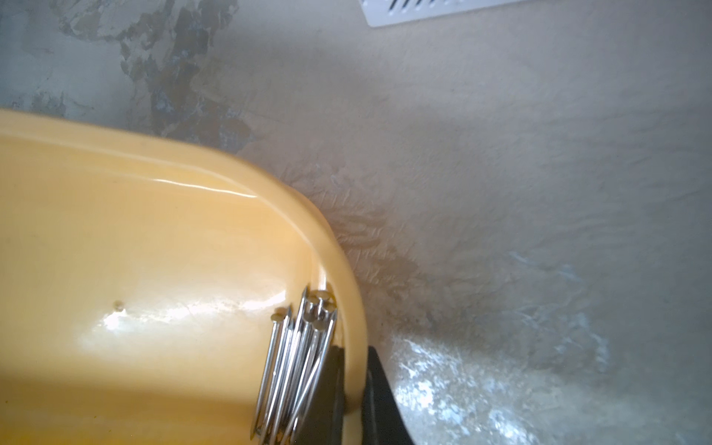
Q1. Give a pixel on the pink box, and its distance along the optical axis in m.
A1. Pink box not found.

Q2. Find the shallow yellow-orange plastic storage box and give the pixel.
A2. (154,250)

